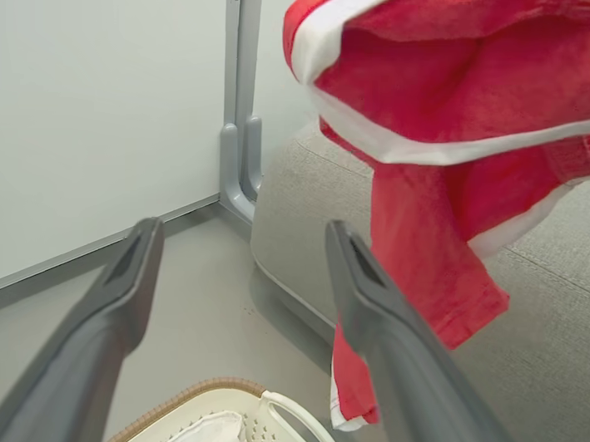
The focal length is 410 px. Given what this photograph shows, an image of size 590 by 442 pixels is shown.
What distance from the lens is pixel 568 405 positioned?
0.402 m

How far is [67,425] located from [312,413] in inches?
24.01

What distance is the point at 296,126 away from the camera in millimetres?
1004

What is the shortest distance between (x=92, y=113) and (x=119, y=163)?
0.103 m

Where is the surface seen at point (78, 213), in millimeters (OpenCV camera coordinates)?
(-385, -15, 675)

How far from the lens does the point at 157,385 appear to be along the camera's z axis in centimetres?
59.2

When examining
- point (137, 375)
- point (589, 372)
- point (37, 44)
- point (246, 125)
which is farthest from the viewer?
point (246, 125)

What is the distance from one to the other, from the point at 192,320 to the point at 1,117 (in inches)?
17.60

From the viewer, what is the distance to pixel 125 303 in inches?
3.01

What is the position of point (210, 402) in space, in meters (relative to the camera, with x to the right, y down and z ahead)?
(-0.100, 0.220, 0.468)

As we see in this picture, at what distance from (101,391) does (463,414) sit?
0.060 meters

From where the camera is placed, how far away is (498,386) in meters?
0.442

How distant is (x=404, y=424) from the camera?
68 millimetres

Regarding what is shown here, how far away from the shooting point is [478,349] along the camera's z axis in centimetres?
44.5

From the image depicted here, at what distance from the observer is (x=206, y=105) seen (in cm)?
77.8

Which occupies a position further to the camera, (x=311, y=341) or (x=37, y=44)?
(x=311, y=341)

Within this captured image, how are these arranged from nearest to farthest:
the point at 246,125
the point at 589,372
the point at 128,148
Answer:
the point at 589,372 < the point at 128,148 < the point at 246,125

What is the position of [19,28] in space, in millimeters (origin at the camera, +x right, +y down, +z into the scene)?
(-365, -261, 492)

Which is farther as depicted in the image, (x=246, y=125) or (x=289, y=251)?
(x=246, y=125)

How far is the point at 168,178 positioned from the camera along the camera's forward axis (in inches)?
31.03

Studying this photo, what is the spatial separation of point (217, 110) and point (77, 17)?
31.5 centimetres

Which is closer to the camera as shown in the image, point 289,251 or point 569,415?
point 569,415

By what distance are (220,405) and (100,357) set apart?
18.07 inches
